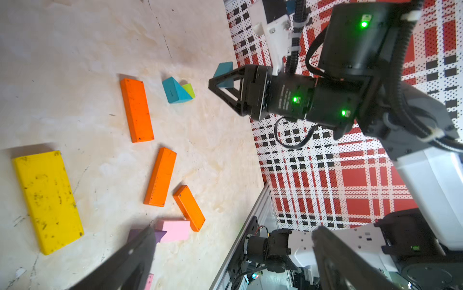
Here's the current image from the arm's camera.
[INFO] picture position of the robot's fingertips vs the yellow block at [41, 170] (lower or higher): lower
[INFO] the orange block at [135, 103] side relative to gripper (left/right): left
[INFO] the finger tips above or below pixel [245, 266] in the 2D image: above
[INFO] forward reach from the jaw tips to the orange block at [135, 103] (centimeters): 18.1
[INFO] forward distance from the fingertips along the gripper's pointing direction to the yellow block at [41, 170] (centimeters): 6.4
